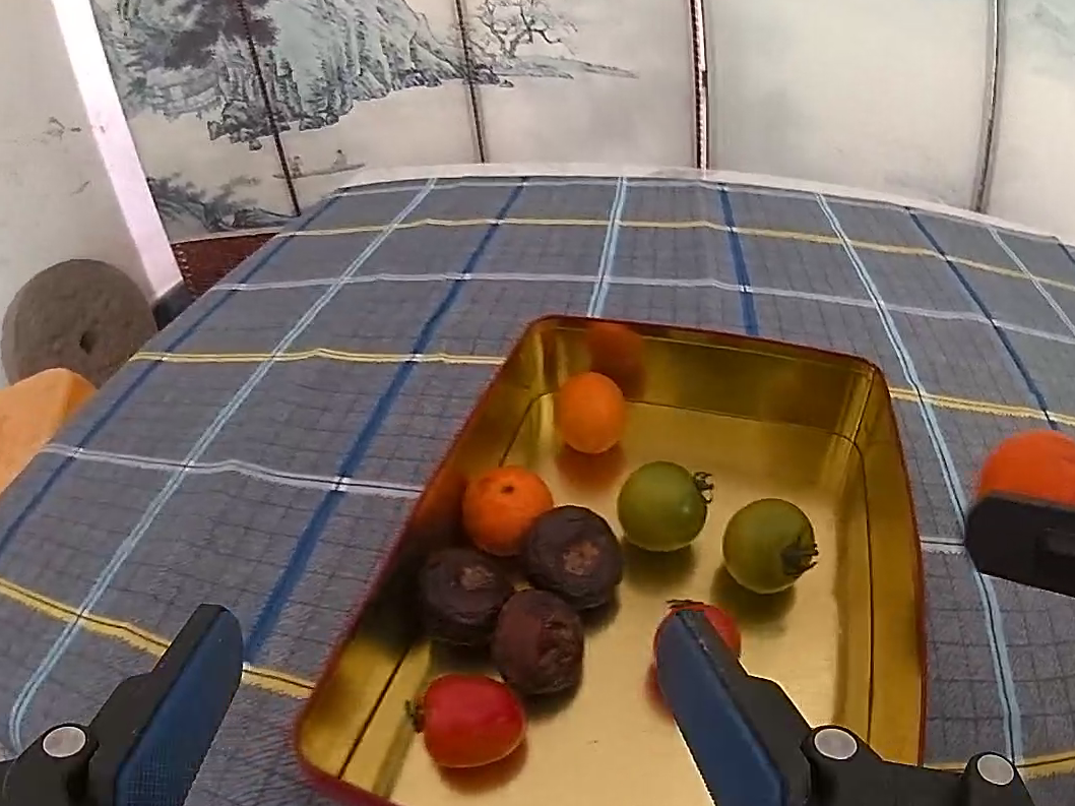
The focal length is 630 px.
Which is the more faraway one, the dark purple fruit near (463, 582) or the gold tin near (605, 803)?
It would be the dark purple fruit.

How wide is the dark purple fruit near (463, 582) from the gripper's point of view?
Something like 3.0 cm.

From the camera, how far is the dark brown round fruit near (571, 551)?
Its depth is about 22.3 cm.

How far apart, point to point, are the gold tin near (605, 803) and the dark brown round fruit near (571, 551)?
About 9.2 cm, straight-line.

